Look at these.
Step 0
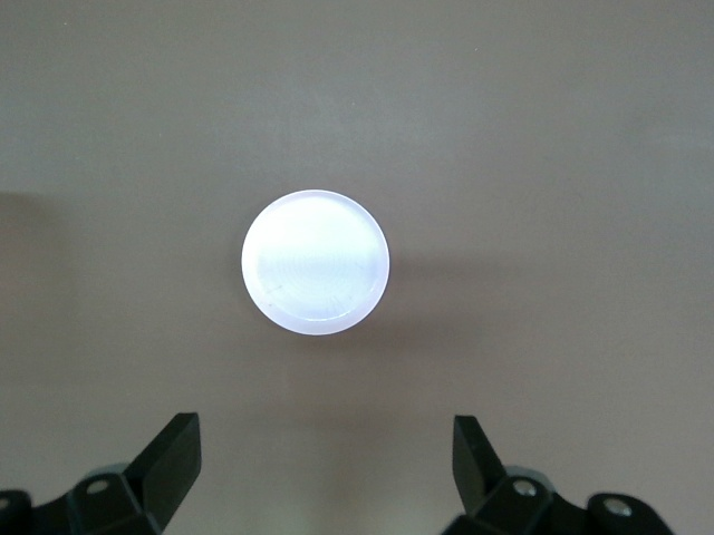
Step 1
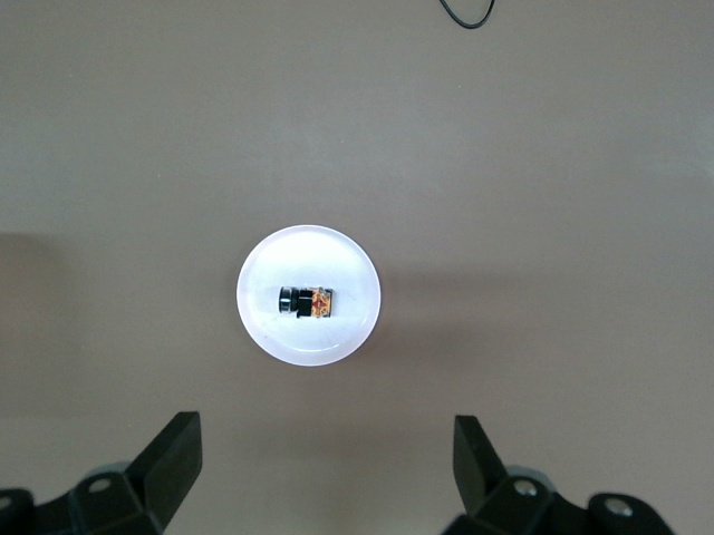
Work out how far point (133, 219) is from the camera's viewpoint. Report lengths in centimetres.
55.8 cm.
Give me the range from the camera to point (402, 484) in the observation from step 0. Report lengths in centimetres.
60.7 cm.
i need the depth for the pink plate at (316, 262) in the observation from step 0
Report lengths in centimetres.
54.6 cm.
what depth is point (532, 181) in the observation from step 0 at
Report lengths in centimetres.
53.7 cm.
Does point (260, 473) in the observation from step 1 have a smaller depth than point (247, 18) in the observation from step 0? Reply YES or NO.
NO.
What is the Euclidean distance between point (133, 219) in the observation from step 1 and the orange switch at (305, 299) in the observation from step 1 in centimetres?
24.9 cm.
